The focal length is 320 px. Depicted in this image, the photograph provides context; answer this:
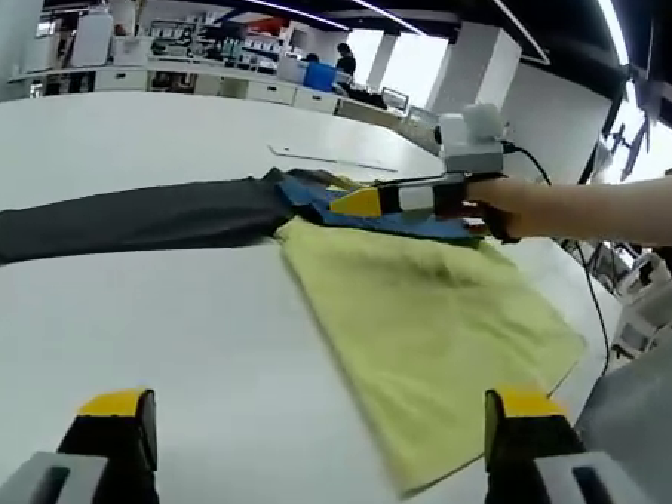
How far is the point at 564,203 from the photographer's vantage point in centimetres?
25.8

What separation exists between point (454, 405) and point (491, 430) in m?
0.128

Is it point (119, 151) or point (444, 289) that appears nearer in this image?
point (444, 289)

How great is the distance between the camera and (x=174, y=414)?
0.430 feet

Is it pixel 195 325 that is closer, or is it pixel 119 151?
pixel 195 325

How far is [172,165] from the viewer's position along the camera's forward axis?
372mm

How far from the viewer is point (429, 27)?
4.613 meters

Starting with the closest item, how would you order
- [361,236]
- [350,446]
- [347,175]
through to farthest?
[350,446] < [361,236] < [347,175]

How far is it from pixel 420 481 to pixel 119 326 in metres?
0.206

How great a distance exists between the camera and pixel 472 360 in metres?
0.238

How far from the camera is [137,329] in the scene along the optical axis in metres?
0.163

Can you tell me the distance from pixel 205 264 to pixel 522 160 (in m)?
5.206

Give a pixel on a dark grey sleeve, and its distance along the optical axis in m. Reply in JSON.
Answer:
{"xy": [140, 218], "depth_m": 0.253}

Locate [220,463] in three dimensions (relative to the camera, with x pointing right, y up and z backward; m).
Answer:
(-0.055, -0.103, -0.119)

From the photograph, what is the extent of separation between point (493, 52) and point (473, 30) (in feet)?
1.832

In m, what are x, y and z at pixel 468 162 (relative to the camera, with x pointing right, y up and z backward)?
(0.133, 0.090, -0.286)

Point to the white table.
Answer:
(51, 359)

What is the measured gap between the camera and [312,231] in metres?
0.325

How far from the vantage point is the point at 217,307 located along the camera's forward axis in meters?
0.205
